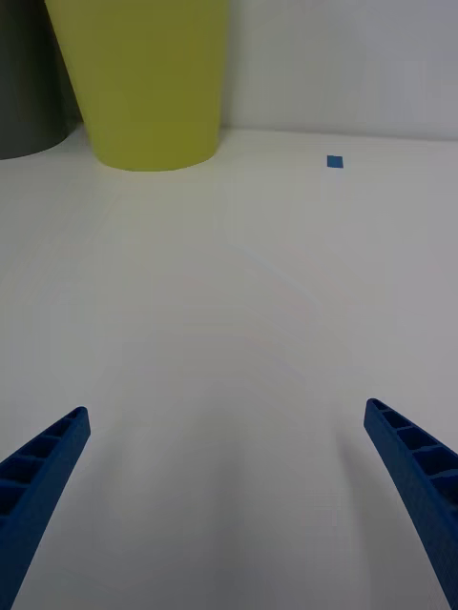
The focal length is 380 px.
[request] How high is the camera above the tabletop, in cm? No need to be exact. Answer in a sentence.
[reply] It's 17 cm up.
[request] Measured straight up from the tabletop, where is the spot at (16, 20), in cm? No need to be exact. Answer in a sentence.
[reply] It's 13 cm up.
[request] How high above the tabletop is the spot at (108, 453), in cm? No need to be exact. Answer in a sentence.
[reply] It's 0 cm up.
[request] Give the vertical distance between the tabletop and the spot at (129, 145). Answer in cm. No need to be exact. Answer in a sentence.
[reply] It's 3 cm up.
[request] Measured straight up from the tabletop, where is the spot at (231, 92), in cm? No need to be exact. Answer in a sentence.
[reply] It's 5 cm up.
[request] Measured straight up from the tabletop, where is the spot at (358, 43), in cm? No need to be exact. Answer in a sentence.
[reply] Its height is 11 cm.
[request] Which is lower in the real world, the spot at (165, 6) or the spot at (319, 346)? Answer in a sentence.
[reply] The spot at (319, 346) is lower.
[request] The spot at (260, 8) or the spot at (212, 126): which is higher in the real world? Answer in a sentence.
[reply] It's the spot at (260, 8).
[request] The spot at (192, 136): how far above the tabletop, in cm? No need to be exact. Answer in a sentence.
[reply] It's 3 cm up.
